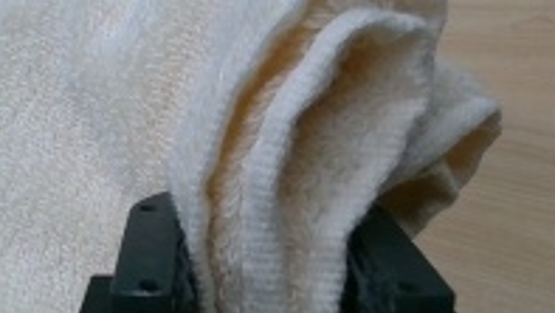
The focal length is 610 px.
Which is further into the scene, the surface at column 60, row 57 or the surface at column 207, row 181?
surface at column 60, row 57
How far is the surface at column 60, row 57 located from the surface at column 207, row 181 in mm? Number only.
45
Q: distance between the surface at column 319, row 164 and the surface at column 77, row 21 in mm? Number only.
57
Need depth of the surface at column 77, row 21 from the camera. (Unit: mm) Number only.
112
the depth at the surface at column 18, row 156 in mm? Number only.
102
